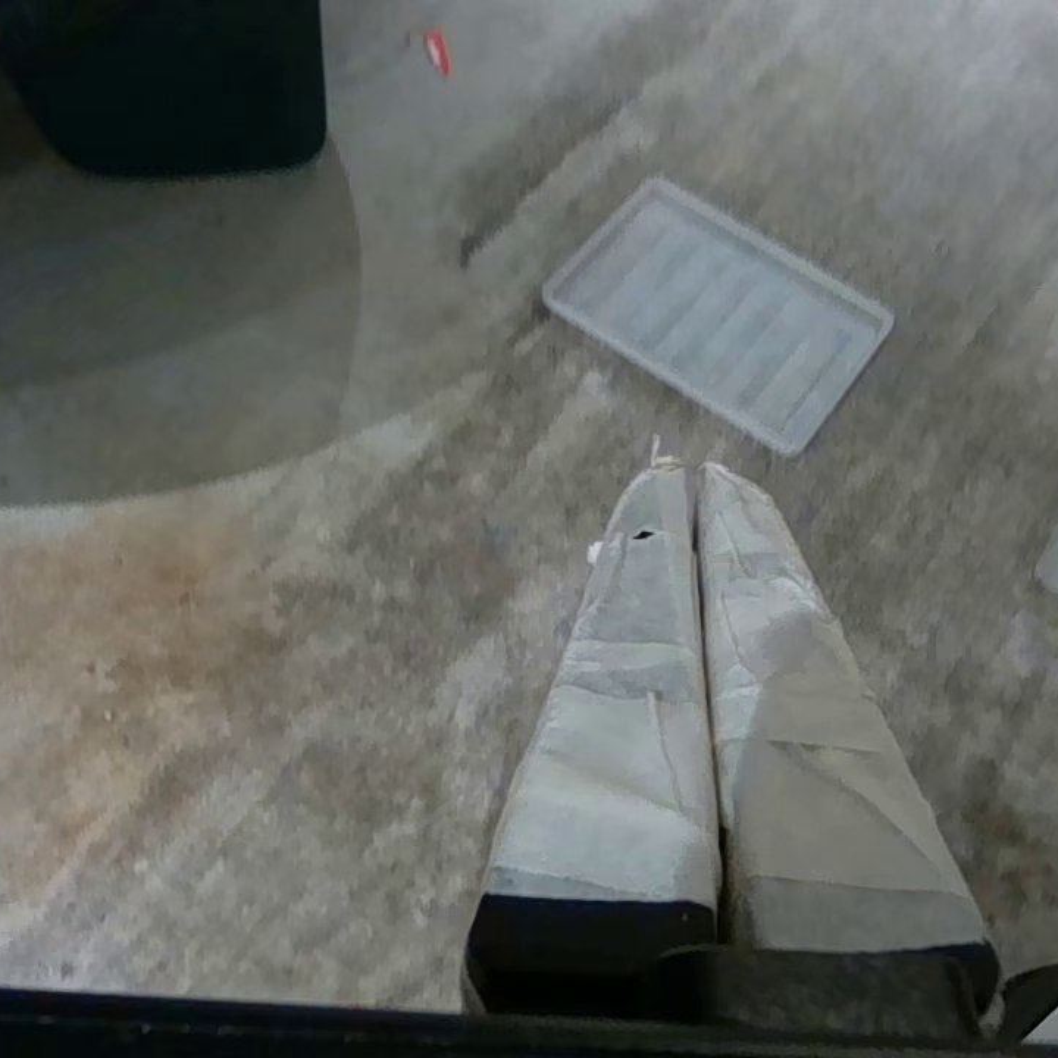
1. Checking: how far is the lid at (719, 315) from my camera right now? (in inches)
34.0 in or so.
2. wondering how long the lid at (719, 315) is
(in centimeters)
Best guess, 27.8 cm.
